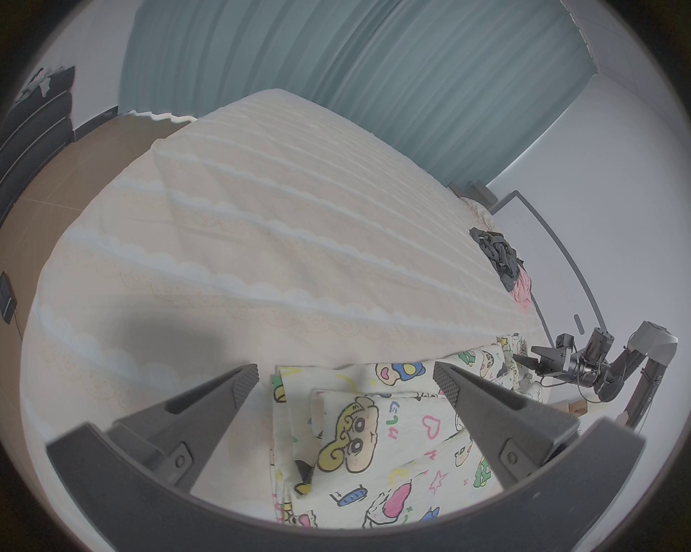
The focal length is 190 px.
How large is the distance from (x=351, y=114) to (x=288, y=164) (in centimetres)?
119.1

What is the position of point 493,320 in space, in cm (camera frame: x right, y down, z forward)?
(36.1, 10.8, 37.1)

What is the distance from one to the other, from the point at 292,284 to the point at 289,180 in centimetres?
16.9

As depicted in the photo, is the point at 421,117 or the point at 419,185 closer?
the point at 419,185

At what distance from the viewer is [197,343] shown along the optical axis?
9.9 cm

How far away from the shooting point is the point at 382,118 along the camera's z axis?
105.3 cm

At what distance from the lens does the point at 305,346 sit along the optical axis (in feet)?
0.455

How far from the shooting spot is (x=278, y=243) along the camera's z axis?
7.03 inches

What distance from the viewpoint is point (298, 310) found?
0.499ft

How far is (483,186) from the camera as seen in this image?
63.60 inches

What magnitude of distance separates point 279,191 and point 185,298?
0.173 metres

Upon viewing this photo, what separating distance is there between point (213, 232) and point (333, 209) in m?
0.162

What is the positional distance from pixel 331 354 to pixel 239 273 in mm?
100

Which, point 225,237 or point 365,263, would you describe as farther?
point 365,263

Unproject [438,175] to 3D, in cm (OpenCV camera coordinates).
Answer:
(87.8, -94.1, 150.3)

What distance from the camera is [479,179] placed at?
5.188ft

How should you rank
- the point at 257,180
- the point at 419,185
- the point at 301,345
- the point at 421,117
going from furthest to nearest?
the point at 421,117
the point at 419,185
the point at 257,180
the point at 301,345

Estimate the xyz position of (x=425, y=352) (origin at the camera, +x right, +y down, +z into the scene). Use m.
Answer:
(0.095, 0.089, 0.199)

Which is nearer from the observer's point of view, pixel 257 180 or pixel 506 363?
pixel 257 180

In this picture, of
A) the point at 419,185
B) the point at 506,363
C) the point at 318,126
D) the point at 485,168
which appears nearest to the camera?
the point at 506,363

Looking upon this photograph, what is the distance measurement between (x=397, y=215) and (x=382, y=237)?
11.5cm

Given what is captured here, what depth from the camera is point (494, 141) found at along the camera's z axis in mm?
1176

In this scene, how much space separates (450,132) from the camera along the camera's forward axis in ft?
3.735
